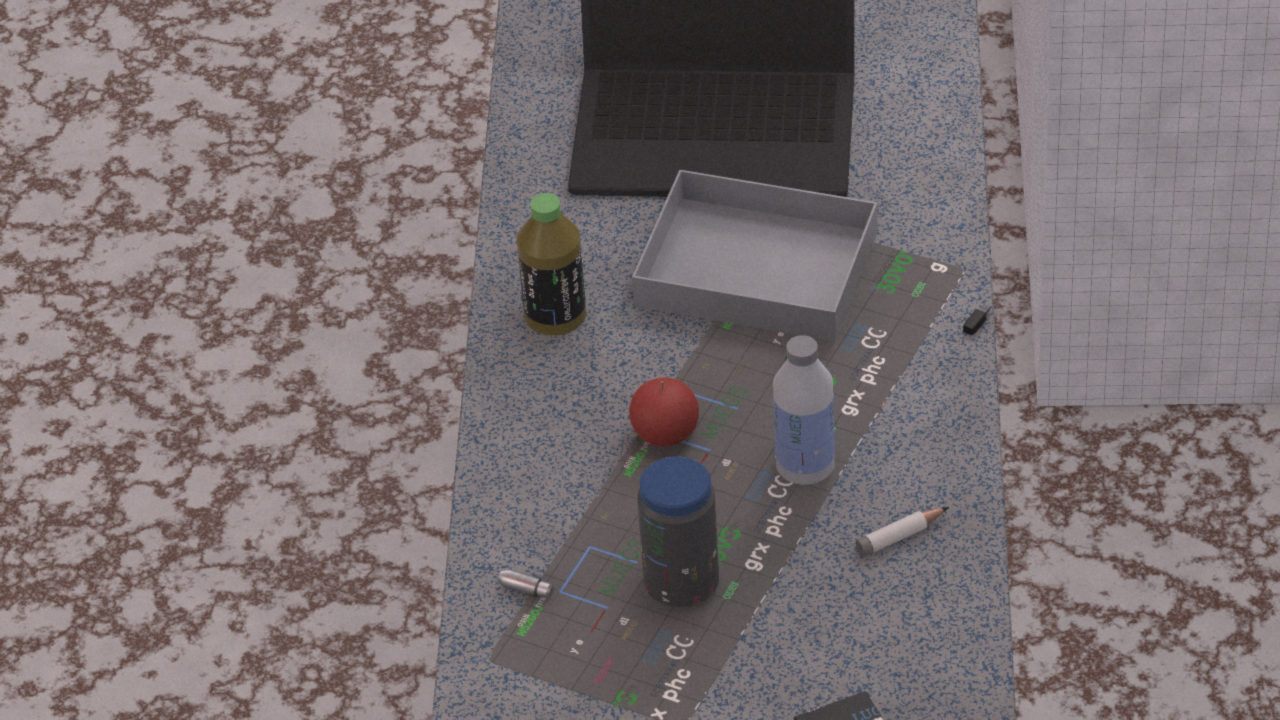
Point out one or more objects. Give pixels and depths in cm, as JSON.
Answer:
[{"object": "plug", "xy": [525, 583], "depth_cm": 353.2}, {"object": "laptop", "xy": [714, 94], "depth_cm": 404.5}]

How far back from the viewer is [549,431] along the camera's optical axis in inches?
145.77

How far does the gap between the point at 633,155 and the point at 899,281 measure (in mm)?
344

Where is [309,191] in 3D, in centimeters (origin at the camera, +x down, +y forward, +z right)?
(-23.9, 519.5, -46.8)

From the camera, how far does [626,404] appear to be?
12.220 ft

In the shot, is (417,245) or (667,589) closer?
(667,589)

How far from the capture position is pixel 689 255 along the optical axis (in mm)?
3873

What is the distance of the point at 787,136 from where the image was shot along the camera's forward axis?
3.99 m

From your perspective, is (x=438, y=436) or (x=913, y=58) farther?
(x=438, y=436)

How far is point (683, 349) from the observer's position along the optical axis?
3.78m

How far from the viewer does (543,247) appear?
12.219 feet

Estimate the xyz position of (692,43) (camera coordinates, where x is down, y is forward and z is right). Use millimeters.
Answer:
(-350, 4057, 58)

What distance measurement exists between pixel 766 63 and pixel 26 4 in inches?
71.92

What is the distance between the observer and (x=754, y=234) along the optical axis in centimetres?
389.1

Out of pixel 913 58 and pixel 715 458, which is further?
pixel 913 58

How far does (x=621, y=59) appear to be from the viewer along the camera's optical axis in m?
4.08

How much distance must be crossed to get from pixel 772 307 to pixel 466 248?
138.3 cm

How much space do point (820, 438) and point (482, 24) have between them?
198.2cm
